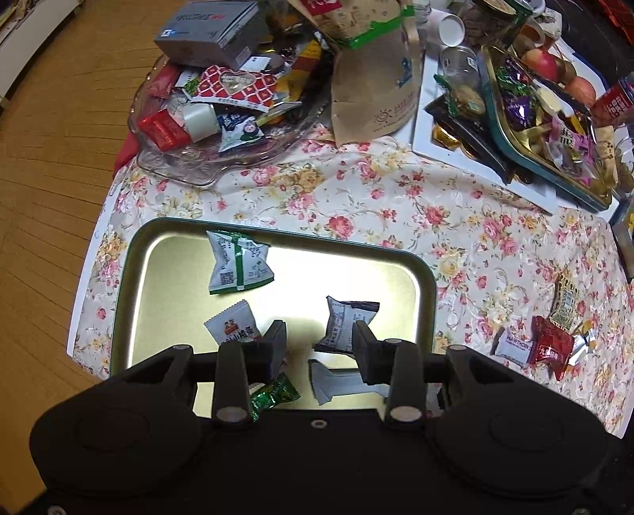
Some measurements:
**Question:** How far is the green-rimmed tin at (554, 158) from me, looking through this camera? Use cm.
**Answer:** 25.3 cm

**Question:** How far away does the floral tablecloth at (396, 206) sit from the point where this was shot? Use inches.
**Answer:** 12.1 in

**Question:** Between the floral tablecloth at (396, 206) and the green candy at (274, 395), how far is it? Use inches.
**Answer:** 8.9 in

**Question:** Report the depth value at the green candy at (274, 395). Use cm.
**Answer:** 24.8 cm

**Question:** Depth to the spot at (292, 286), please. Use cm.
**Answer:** 28.2 cm

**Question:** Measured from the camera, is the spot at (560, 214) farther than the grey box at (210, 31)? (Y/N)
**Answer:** Y

